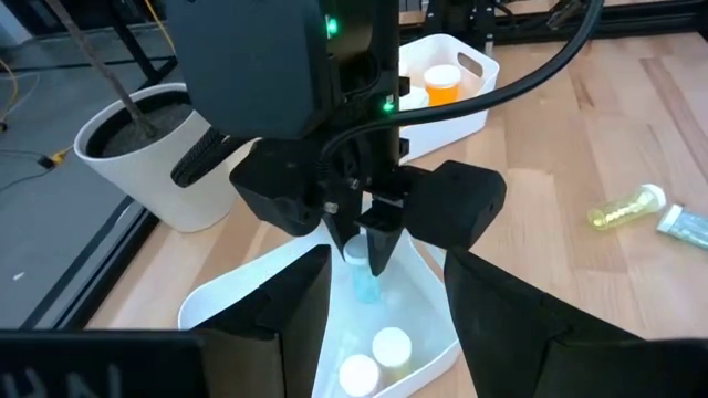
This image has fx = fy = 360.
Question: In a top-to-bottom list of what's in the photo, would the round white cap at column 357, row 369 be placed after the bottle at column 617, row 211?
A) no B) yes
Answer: B)

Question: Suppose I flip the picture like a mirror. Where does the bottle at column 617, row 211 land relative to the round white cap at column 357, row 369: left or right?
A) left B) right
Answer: A)

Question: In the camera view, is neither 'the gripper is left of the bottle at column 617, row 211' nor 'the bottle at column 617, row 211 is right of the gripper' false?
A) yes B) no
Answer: A)

